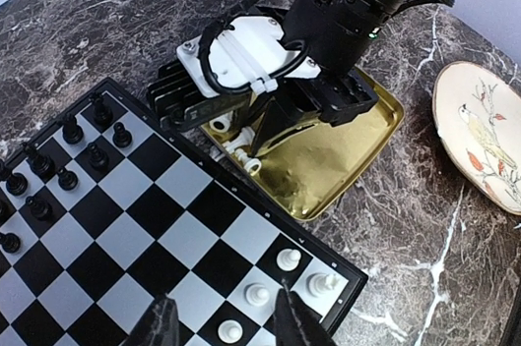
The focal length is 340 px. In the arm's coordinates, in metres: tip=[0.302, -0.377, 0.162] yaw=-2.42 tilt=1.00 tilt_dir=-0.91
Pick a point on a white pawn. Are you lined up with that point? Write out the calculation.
White pawn: at (288, 259)
Spot straight below the gripper: (208, 317)
Offset right in the picture ≈ 0.054 m
Offset up in the picture ≈ 0.039 m
Picture right, in the arm's axes = (cos(yaw), sin(yaw)) = (cos(-2.42), sin(-2.42)) = (-0.751, -0.661)
Picture up, in the arm's axes = (-sin(yaw), cos(yaw)) = (0.661, -0.751)
Move = offset right · picture right + offset up · picture up = 0.054 · (-0.751, -0.661) + 0.039 · (0.661, -0.751) = (-0.015, -0.065) m
Goal = tip + move = (0.302, -0.377) + (-0.015, -0.065) = (0.287, -0.442) m
Distance to move = √((-0.015)² + (-0.065)²) = 0.067 m
Lined up (within 0.02 m)? 0.067 ≥ 0.02, so no
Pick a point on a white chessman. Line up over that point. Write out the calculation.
White chessman: at (322, 284)
Spot straight below the gripper: (208, 317)
Offset right in the picture ≈ 0.077 m
Offset up in the picture ≈ 0.018 m
Picture right, in the arm's axes = (cos(yaw), sin(yaw)) = (cos(-2.42), sin(-2.42)) = (-0.751, -0.661)
Picture up, in the arm's axes = (-sin(yaw), cos(yaw)) = (0.661, -0.751)
Move = offset right · picture right + offset up · picture up = 0.077 · (-0.751, -0.661) + 0.018 · (0.661, -0.751) = (-0.046, -0.064) m
Goal = tip + move = (0.302, -0.377) + (-0.046, -0.064) = (0.256, -0.441) m
Distance to move = √((-0.046)² + (-0.064)²) = 0.079 m
Lined up to begin with (within 0.02 m)? 0.079 ≥ 0.02, so no
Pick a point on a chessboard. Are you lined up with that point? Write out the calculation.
Chessboard: at (107, 216)
Spot straight below the gripper: (208, 317)
Offset right in the picture ≈ -0.075 m
Offset up in the picture ≈ 0.070 m
Picture right, in the arm's axes = (cos(yaw), sin(yaw)) = (cos(-2.42), sin(-2.42)) = (-0.751, -0.661)
Picture up, in the arm's axes = (-sin(yaw), cos(yaw)) = (0.661, -0.751)
Move = offset right · picture right + offset up · picture up = -0.075 · (-0.751, -0.661) + 0.070 · (0.661, -0.751) = (0.103, -0.003) m
Goal = tip + move = (0.302, -0.377) + (0.103, -0.003) = (0.405, -0.380) m
Distance to move = √(0.103² + (-0.003)²) = 0.103 m
Lined up (within 0.02 m)? 0.103 ≥ 0.02, so no
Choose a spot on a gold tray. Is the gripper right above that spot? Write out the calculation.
Gold tray: at (304, 174)
Spot straight below the gripper: (208, 317)
Offset right in the picture ≈ 0.081 m
Offset up in the picture ≈ 0.115 m
Picture right, in the arm's axes = (cos(yaw), sin(yaw)) = (cos(-2.42), sin(-2.42)) = (-0.751, -0.661)
Picture up, in the arm's axes = (-sin(yaw), cos(yaw)) = (0.661, -0.751)
Move = offset right · picture right + offset up · picture up = 0.081 · (-0.751, -0.661) + 0.115 · (0.661, -0.751) = (0.015, -0.140) m
Goal = tip + move = (0.302, -0.377) + (0.015, -0.140) = (0.317, -0.517) m
Distance to move = √(0.015² + (-0.140)²) = 0.141 m
Lined up (within 0.02 m)? 0.141 ≥ 0.02, so no
